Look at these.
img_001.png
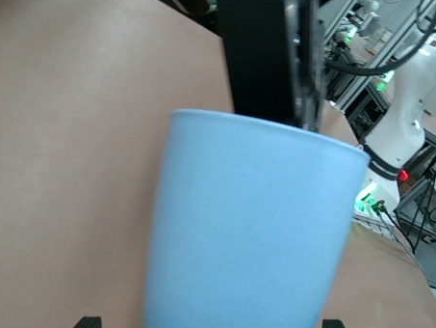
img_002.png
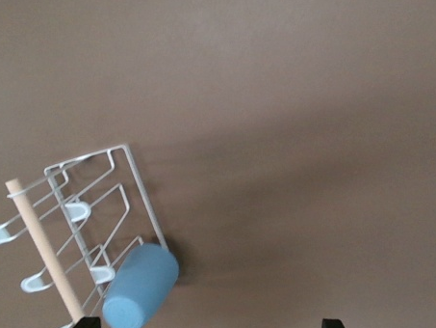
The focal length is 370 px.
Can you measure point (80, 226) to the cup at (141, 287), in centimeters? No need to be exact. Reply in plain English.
About 17 centimeters, straight-line.
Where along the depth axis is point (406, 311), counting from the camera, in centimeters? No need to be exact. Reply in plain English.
Roughly 57 centimeters.
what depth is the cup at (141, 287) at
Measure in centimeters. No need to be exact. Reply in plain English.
46 centimeters from the camera.
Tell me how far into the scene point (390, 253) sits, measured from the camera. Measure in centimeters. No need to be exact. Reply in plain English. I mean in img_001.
Maybe 87 centimeters.
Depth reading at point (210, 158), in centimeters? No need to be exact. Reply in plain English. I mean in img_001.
14 centimeters from the camera.
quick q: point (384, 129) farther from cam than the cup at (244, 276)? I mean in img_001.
yes
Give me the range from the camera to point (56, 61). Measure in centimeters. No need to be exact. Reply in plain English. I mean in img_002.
52 centimeters or so.
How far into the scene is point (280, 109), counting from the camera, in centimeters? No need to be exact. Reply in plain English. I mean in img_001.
19 centimeters, roughly.
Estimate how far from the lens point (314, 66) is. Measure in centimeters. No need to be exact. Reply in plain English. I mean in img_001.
It's 21 centimeters away.
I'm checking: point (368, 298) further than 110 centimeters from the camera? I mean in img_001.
no
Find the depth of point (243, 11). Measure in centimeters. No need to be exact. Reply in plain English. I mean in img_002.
The depth is 48 centimeters.
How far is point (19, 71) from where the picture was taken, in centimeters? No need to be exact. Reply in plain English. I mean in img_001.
Point (19, 71) sits about 67 centimeters away.
